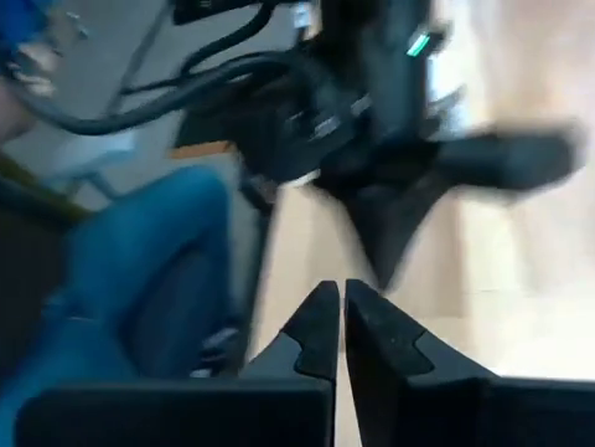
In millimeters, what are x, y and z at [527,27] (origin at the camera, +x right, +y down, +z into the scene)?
(259, -220, 447)

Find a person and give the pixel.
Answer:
(138, 273)

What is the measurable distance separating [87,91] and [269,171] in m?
2.993

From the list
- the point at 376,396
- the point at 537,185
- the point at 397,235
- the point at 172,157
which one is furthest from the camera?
the point at 172,157

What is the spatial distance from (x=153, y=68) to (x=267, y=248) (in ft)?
8.157

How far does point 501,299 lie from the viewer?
0.312 metres

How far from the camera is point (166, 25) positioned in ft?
9.067

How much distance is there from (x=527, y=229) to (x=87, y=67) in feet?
10.744

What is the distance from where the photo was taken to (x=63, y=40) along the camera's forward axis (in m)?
3.195

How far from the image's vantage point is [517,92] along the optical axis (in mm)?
407

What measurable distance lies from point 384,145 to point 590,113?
0.975ft

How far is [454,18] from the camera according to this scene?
49.9 centimetres

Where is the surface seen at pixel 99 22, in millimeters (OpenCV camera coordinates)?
(-1613, -1631, 3248)

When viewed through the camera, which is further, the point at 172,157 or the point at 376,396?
the point at 172,157

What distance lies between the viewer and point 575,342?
28.0 cm

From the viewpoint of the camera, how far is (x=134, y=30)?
9.592 feet

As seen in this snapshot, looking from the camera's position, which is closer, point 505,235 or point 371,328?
point 371,328

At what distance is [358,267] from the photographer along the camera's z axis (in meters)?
0.369
